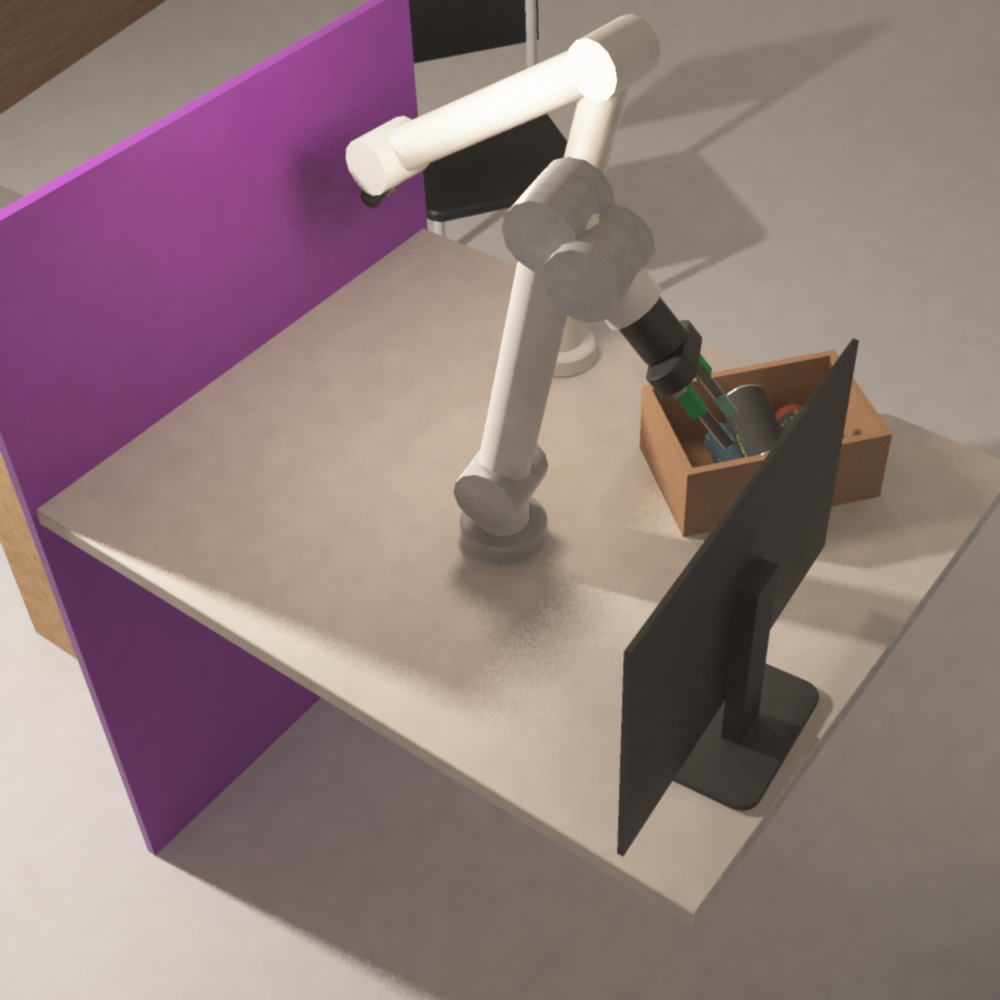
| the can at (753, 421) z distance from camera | 2.03 meters |
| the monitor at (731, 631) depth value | 1.65 meters |
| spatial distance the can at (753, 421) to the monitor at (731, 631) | 0.47 meters |
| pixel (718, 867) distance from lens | 1.66 meters |
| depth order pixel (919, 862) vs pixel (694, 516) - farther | pixel (919, 862) |
